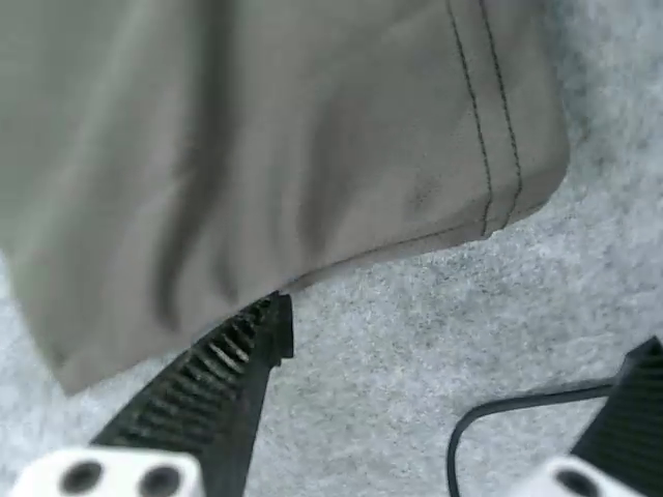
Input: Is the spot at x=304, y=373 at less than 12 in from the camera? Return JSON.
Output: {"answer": true}
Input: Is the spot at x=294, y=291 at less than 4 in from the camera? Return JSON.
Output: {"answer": false}
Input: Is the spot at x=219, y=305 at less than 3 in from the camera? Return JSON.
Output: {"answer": false}
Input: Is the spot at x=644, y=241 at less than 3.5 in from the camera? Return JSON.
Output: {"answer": false}
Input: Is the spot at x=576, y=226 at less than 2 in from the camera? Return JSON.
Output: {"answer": false}
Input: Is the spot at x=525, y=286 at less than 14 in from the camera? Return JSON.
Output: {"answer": true}
